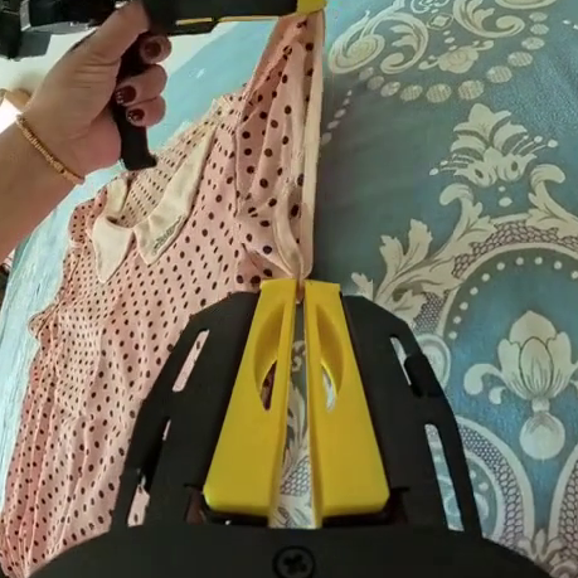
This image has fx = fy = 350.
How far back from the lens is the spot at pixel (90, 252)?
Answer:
22.2 in
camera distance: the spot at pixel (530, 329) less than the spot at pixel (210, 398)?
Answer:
no
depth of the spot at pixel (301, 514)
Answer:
6.9 in
